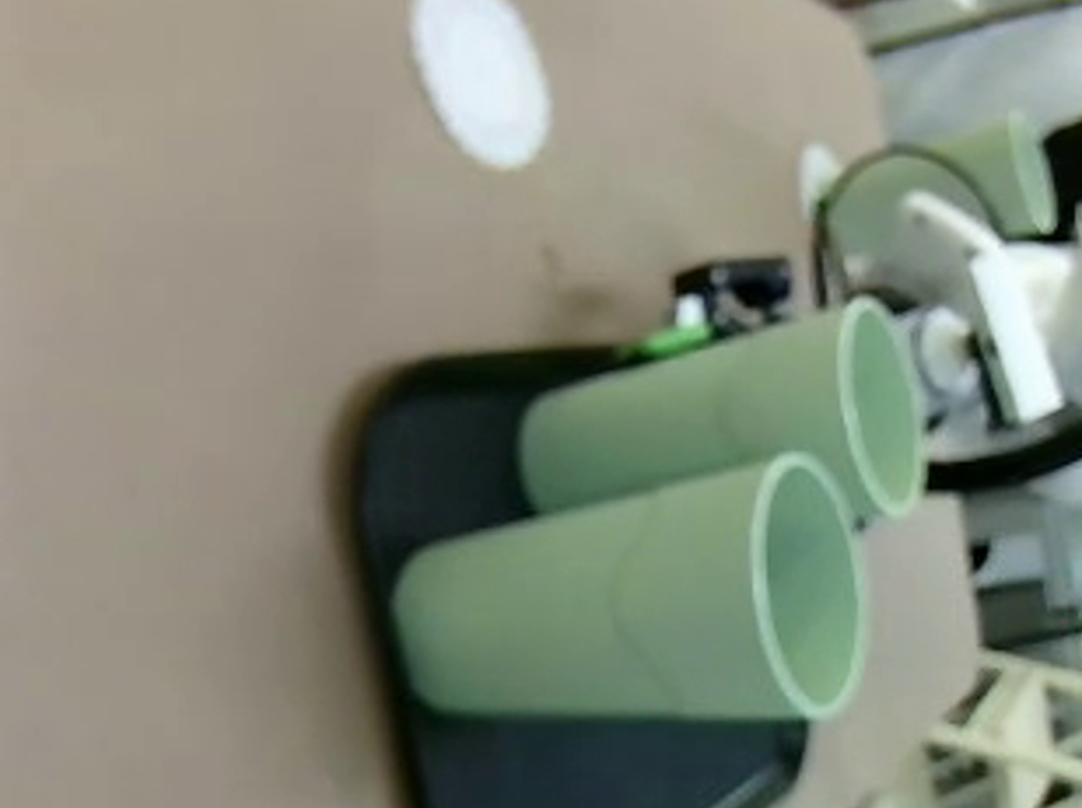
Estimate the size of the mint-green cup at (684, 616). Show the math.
Real size ~ 17.0 cm
Edges: (409, 685), (858, 573)
Apparent size = sqrt((858 - 409)**2 + (685 - 573)**2) = 463 px
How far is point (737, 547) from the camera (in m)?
0.387
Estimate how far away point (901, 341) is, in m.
0.572
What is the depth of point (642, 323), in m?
0.666
